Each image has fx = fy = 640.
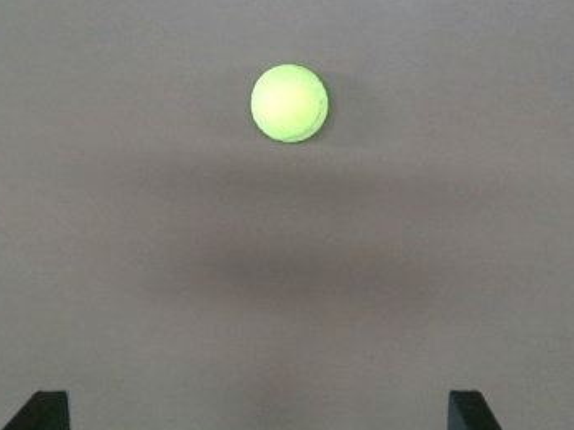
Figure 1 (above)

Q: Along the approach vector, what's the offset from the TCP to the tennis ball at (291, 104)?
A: I'd say 369 mm.
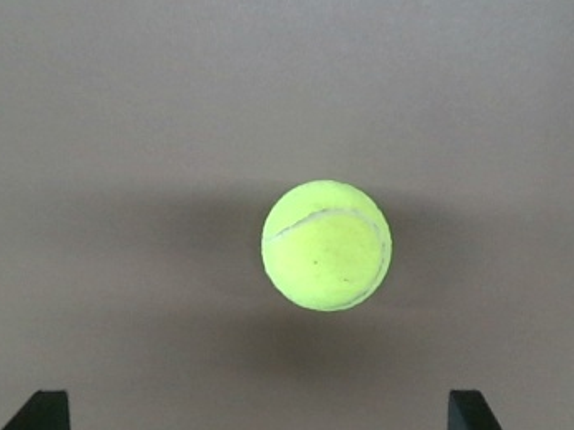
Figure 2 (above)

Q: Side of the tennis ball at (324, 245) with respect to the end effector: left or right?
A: Right, no doubt.
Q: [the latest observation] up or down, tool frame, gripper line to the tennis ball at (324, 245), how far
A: About 9 mm up.
